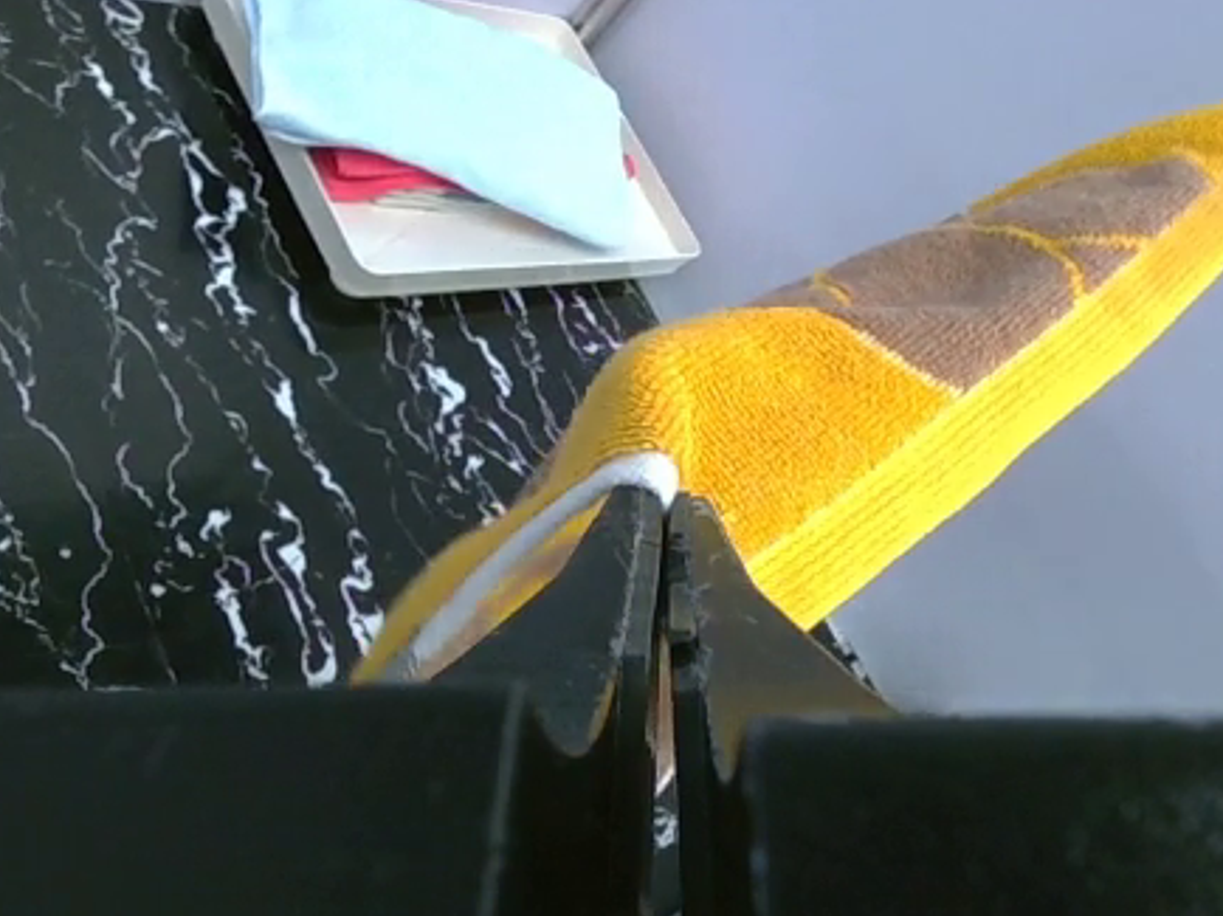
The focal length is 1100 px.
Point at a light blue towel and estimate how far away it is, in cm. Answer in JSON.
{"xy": [362, 66], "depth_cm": 78.6}
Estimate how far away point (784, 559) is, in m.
0.156
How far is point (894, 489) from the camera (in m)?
0.171
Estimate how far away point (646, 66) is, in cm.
106.5
